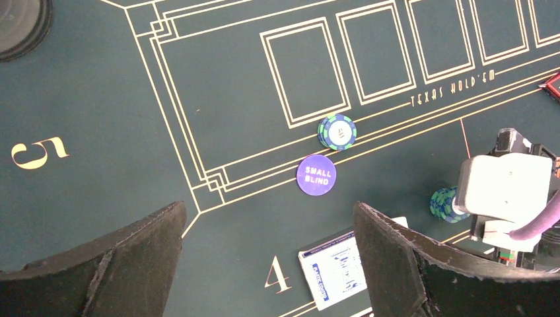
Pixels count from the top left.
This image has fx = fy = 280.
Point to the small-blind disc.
(316, 174)
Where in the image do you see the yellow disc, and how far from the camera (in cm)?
I don't see a yellow disc.
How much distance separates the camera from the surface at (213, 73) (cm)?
30 cm.
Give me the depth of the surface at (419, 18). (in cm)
34 cm.
